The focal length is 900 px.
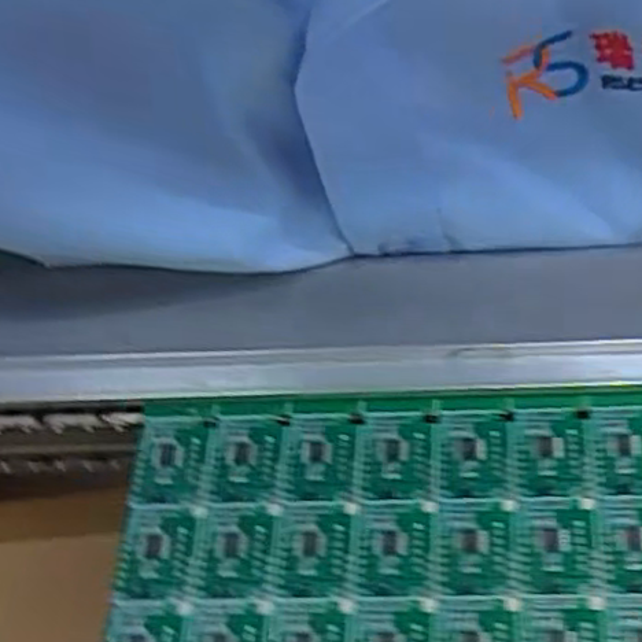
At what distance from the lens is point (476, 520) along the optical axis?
23.8 cm

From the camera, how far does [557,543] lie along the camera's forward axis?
231mm

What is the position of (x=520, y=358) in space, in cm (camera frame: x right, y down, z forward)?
(5.9, 1.1, 25.8)

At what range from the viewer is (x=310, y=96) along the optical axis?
0.222m

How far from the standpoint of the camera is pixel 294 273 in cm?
28.4

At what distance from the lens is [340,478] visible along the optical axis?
253 mm

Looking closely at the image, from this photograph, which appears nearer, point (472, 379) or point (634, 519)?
point (634, 519)

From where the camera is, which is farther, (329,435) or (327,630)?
(329,435)

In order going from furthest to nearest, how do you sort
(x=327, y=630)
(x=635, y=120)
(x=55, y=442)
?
(x=55, y=442) > (x=635, y=120) > (x=327, y=630)

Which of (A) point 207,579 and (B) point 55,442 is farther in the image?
(B) point 55,442

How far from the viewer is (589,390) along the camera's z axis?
0.831 feet

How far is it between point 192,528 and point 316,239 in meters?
0.091

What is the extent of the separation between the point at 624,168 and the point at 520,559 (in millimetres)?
118

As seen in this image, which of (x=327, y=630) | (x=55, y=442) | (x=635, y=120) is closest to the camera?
(x=327, y=630)

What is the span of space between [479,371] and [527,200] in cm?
5.3

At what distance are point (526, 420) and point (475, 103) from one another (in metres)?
0.089

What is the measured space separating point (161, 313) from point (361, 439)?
7.2cm

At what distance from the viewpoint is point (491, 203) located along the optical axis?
26.4 centimetres

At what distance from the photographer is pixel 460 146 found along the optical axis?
9.87 inches

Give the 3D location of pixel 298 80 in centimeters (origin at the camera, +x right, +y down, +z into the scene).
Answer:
(-0.4, -5.5, 21.8)

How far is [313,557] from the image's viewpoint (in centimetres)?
24.1

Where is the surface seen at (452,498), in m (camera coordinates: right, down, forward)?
(0.037, 0.050, 0.243)

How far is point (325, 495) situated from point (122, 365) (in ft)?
0.248
